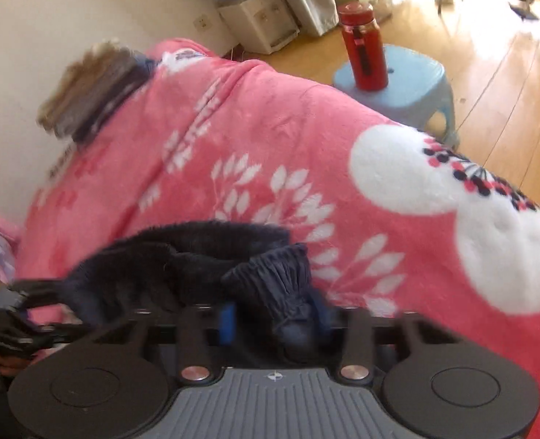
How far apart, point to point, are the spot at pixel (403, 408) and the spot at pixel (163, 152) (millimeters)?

That's roughly 357 mm.

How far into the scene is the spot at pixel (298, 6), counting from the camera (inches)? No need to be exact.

I'd say 39 in.

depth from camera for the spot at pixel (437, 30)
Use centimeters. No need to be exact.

About 98 cm from the camera.

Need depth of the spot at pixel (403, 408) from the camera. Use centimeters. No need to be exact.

Roughly 4 cm from the viewpoint.

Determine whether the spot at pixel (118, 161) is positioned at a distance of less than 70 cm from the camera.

yes

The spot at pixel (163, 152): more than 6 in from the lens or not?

yes

